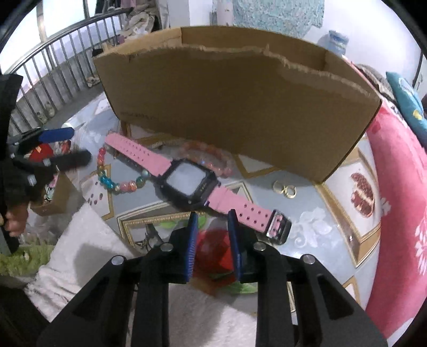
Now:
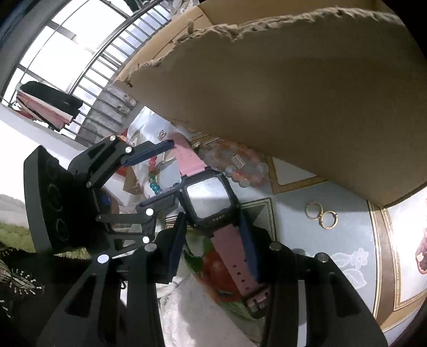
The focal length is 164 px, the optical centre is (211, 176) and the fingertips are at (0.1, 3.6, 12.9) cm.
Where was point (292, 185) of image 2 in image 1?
[257, 172]
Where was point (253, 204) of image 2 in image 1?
[230, 186]
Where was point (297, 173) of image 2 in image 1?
[259, 164]
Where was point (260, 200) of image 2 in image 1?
[235, 183]
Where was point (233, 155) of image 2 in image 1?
[203, 153]
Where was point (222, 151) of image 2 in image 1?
[190, 150]
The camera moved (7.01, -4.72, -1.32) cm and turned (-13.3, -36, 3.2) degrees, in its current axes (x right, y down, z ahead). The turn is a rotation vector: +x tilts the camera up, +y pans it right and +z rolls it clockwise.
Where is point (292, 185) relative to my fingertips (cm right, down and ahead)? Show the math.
In image 1: (257, 172)
Lens distortion: small
Corrected for the turn = (257, 172) rotated by (13.3, 36, -3.2) degrees = (425, 109)
Shift in x = 425 - 292 = 133 px
Pixels from centre = 425 - 211 = 214 px
Depth = (focal length · move right - pixels from centre · move ahead) / shift = (164 · 7.01 - 214 · (-1.32)) / 133 = (1149.64 - (-282.48)) / 133 = 1432.12 / 133 = 10.8 cm
Right of the camera ≈ 5.8 cm
Down from the camera ≈ 0.7 cm
Offset = (right, down, depth) - fingertips = (5.8, 0.7, 10.8) - (0.1, 3.6, 12.9) = (5.7, -2.9, -2.1) cm
Would the fingertips close on that exact spot? no
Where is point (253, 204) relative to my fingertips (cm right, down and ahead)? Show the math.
In image 1: (230, 186)
Lens distortion: small
Corrected for the turn = (230, 186) rotated by (13.3, 36, -3.2) degrees = (364, 138)
Shift in x = 364 - 253 = 111 px
Pixels from centre = 364 - 211 = 153 px
Depth = (focal length · move right - pixels from centre · move ahead) / shift = (164 · 7.01 - 153 · (-1.32)) / 111 = (1149.64 - (-201.96)) / 111 = 1351.6 / 111 = 12.2 cm
Right of the camera = (x - centre x) · depth / focal length = (253 - 211) · 12.2 / 164 = 3.1 cm
Down from the camera = (y - centre y) · depth / focal length = (204 - 176) · 12.2 / 164 = 2.1 cm
Offset = (right, down, depth) - fingertips = (3.1, 2.1, 12.2) - (0.1, 3.6, 12.9) = (3.0, -1.5, -0.7) cm
Would the fingertips close on that exact spot? maybe
